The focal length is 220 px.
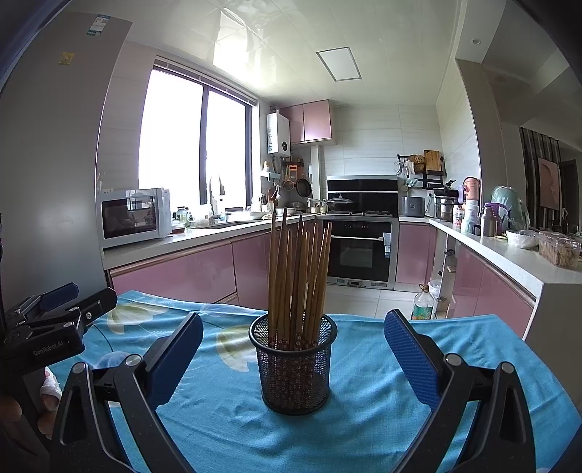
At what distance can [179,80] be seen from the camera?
4.340ft

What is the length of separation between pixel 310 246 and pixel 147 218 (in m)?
0.948

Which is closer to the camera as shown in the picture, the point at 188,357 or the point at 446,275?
the point at 188,357

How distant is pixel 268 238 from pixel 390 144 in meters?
2.032

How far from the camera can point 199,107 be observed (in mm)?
1612

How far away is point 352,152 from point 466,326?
2746 mm

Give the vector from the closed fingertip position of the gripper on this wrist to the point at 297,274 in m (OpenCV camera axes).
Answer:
(0.005, -0.010, 0.130)

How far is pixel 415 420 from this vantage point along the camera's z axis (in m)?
0.161

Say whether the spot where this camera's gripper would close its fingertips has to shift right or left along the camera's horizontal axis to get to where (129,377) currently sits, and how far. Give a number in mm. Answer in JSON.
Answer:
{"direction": "left", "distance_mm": 55}

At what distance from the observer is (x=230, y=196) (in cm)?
225.0

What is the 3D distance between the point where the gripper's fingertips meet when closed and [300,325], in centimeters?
11.8

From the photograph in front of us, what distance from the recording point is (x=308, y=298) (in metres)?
0.247

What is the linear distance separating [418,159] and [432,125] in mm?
539

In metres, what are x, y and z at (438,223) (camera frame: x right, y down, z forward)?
(1.137, -0.219, 1.467)

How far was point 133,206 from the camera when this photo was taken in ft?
2.677

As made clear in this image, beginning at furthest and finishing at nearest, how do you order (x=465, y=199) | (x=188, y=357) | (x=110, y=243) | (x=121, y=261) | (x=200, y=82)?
1. (x=200, y=82)
2. (x=465, y=199)
3. (x=110, y=243)
4. (x=121, y=261)
5. (x=188, y=357)

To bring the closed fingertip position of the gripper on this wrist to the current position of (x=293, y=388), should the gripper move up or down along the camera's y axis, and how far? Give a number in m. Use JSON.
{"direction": "down", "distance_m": 0.097}

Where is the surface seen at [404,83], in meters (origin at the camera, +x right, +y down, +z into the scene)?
(1.195, -1.796, 1.640)

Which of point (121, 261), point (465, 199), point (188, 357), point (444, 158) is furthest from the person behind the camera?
point (444, 158)

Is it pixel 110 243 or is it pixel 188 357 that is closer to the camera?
pixel 188 357

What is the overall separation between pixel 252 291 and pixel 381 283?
1475 millimetres

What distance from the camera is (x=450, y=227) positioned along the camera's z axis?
1.176 meters

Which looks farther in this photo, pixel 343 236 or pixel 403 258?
pixel 343 236

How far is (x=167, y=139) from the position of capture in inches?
55.16

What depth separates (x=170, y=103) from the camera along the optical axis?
1.318m

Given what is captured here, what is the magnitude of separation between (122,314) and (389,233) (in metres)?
2.231

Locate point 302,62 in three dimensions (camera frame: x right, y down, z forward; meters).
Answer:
(0.091, -1.752, 1.517)
